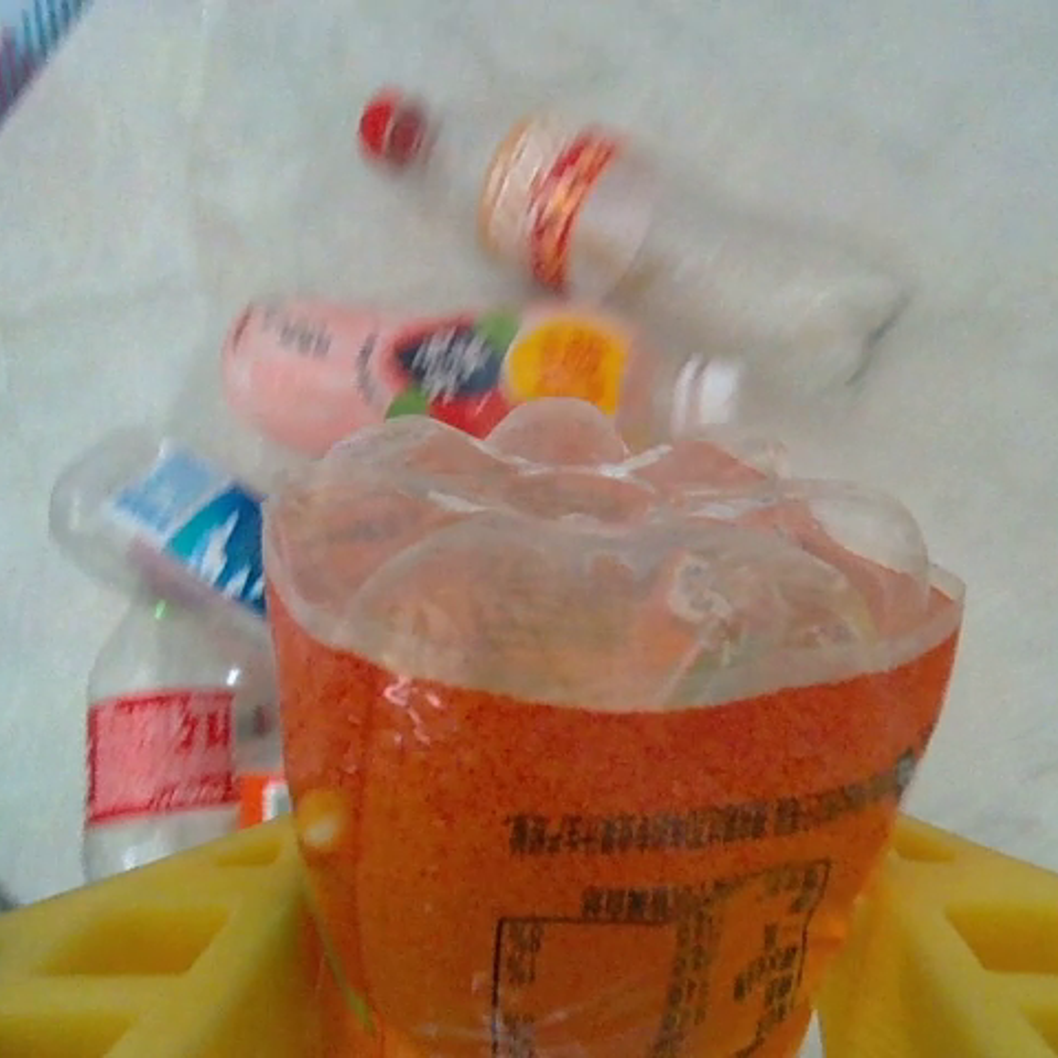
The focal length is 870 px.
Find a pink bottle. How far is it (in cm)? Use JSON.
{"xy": [318, 373], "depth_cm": 33.3}
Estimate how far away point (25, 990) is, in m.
0.058
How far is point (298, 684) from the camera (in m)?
0.062
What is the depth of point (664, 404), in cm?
30.4
